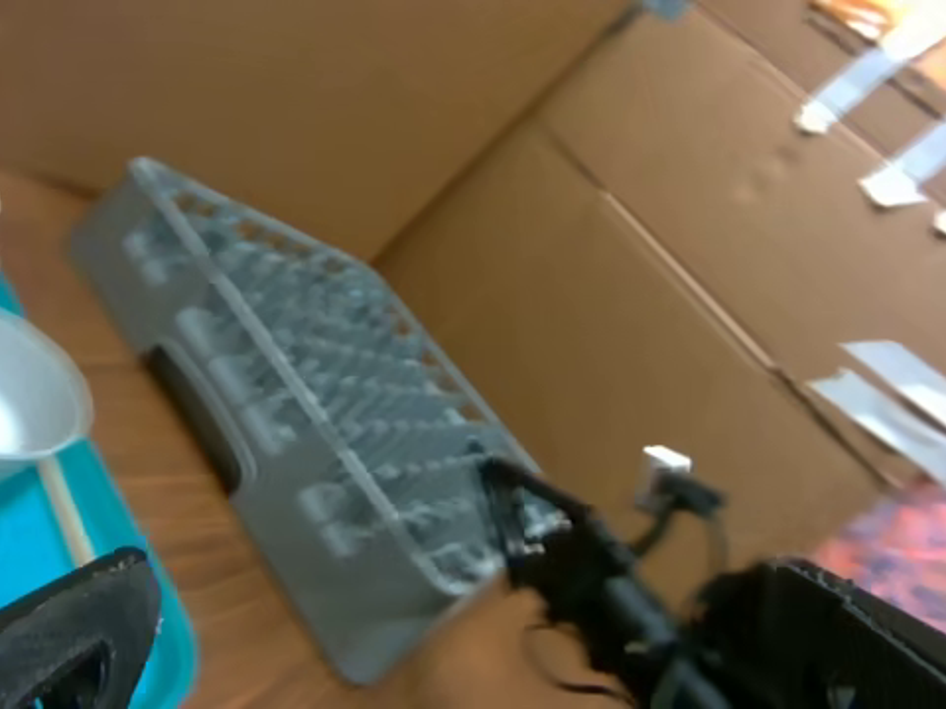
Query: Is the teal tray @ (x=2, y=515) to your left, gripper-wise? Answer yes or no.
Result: Yes.
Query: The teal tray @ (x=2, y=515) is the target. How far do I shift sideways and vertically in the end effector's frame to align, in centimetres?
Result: 24.8 cm left and 15.5 cm down.
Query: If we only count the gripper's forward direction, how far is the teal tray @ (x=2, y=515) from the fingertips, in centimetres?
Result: About 19.8 cm.
